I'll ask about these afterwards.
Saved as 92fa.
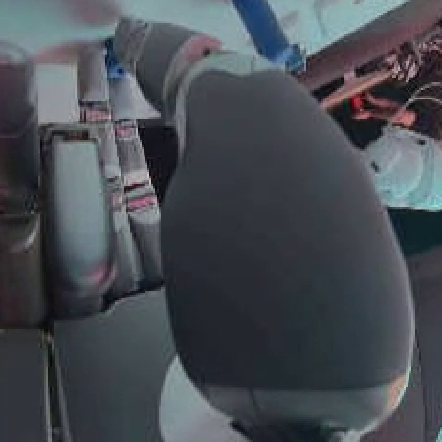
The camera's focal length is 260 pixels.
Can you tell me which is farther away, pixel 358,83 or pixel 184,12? pixel 358,83
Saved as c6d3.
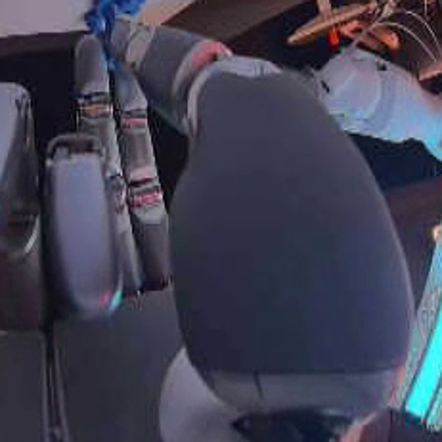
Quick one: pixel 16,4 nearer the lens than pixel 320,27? yes
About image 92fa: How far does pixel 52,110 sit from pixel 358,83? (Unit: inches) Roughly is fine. 67 inches
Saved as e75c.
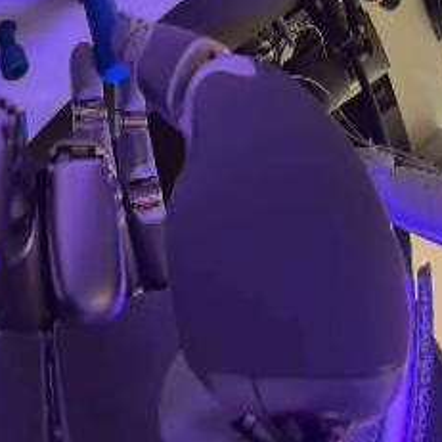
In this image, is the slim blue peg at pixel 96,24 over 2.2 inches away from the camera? yes
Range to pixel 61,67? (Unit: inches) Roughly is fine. 6 inches
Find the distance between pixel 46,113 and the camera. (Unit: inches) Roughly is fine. 8 inches
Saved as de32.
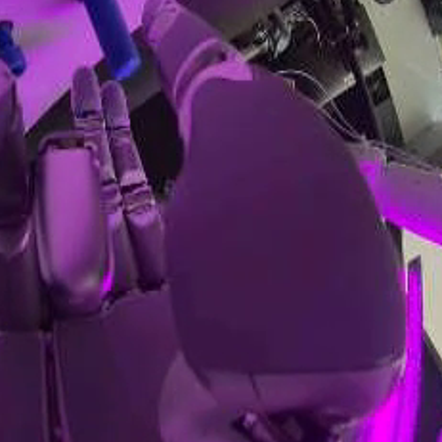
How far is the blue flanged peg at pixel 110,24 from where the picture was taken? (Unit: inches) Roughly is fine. 4 inches
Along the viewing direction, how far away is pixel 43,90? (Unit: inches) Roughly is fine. 7 inches
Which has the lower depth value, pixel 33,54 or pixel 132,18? pixel 33,54
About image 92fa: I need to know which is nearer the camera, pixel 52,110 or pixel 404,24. pixel 52,110
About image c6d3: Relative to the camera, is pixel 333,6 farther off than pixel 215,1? yes
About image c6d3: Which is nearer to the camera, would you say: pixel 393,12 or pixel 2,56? pixel 2,56
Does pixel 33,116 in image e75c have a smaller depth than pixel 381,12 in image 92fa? yes
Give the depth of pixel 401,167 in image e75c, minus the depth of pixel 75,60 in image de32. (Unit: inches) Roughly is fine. 11 inches
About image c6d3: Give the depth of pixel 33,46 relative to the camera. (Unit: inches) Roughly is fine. 8 inches
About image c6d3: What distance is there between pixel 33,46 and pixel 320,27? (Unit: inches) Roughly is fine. 63 inches
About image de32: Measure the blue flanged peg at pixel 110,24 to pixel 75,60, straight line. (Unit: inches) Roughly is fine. 4 inches
